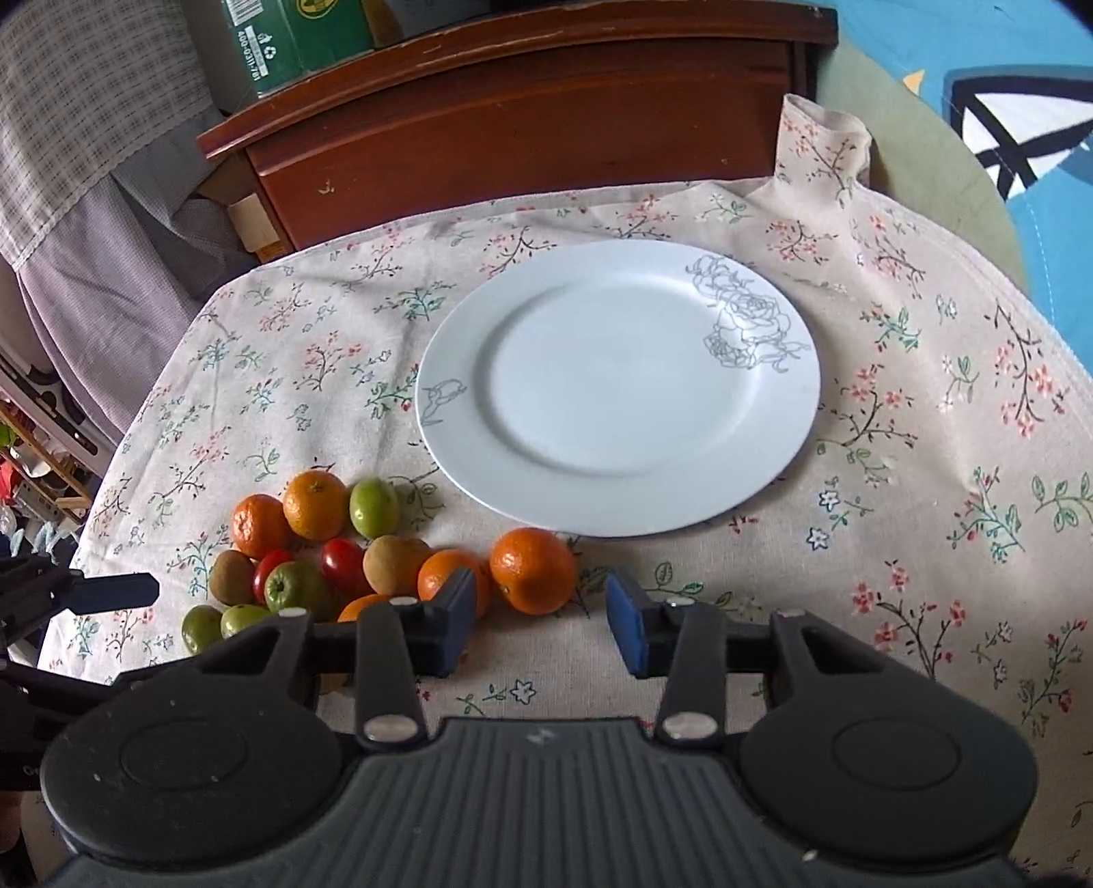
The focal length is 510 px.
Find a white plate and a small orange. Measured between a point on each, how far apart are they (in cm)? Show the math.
White plate: pixel (609, 386), depth ~ 24.9 cm
Small orange: pixel (533, 568), depth ~ 17.5 cm
Gap in the image plane ~ 8.3 cm
Depth gap = 24.9 - 17.5 = 7.4 cm
Straight-line distance = sqrt(gap in the image plane**2 + depth gap**2) = sqrt(8.3**2 + 7.4**2) = 11.1 cm
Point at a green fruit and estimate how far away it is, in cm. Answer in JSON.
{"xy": [374, 501], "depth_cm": 21.9}
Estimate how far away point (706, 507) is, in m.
0.192
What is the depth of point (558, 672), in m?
0.176
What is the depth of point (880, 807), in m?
0.036
